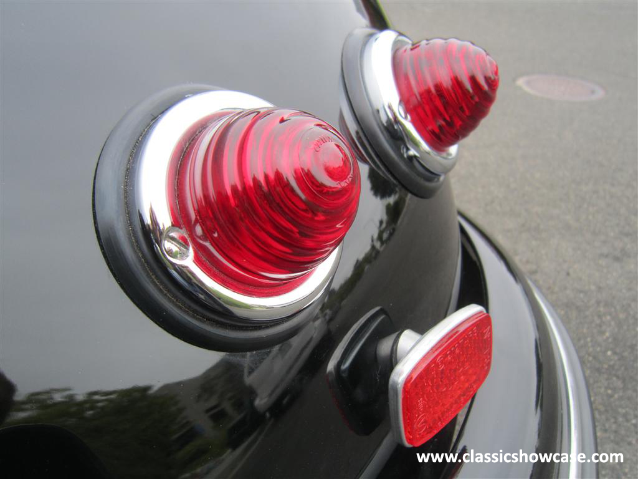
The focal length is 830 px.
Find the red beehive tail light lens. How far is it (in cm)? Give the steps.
Pixel: (266, 198)
Endpoints: (216, 280), (314, 117)
Apparent size = sqrt((314 - 216)**2 + (280 - 117)**2) = 190 px
Real size ~ 6.9 cm
Distance from the camera = focal length * real size / apparent size = 830 * 6.9 / 190 = 30.1 cm
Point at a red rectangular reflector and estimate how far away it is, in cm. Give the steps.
Pixel: (440, 375)
Endpoints: (397, 439), (483, 310)
Apparent size = sqrt((483 - 397)**2 + (439 - 310)**2) = 155 px
Real size ~ 7.2 cm
Distance from the camera = focal length * real size / apparent size = 830 * 7.2 / 155 = 38.6 cm
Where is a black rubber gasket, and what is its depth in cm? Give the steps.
Pixel: (142, 256)
Endpoints: (106, 140), (223, 349)
Apparent size = sqrt((223 - 106)**2 + (349 - 140)**2) = 240 px
Real size ~ 8.9 cm
Distance from the camera = focal length * real size / apparent size = 830 * 8.9 / 240 = 30.8 cm
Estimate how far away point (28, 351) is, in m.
0.296
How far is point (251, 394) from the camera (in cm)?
33.4
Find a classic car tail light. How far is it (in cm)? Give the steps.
Pixel: (223, 213)
Endpoints: (124, 117), (319, 307)
Apparent size = sqrt((319 - 124)**2 + (307 - 117)**2) = 272 px
Real size ~ 10.1 cm
Distance from the camera = focal length * real size / apparent size = 830 * 10.1 / 272 = 30.8 cm
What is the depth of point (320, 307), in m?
0.359
